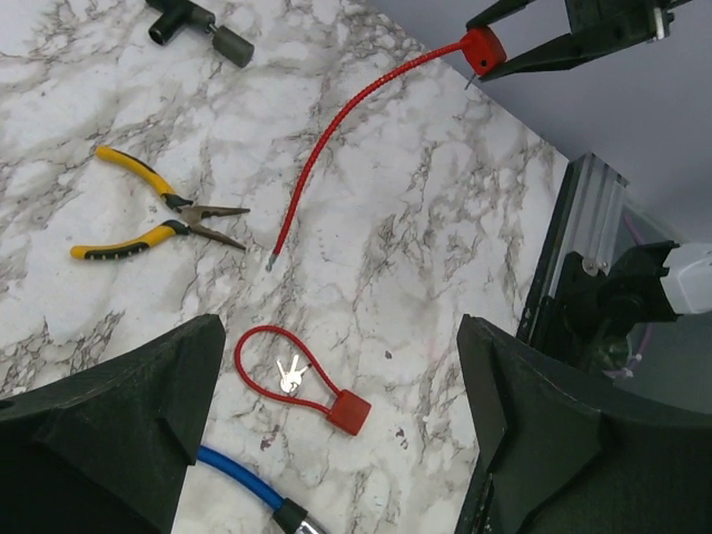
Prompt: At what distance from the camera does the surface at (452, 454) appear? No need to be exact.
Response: Approx. 45 cm

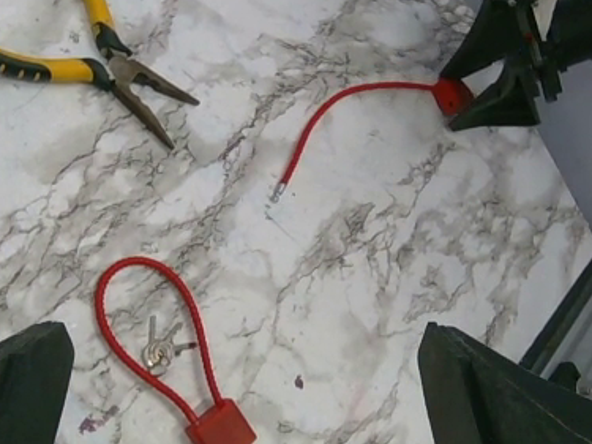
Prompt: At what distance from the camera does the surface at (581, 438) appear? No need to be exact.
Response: Approx. 8 cm

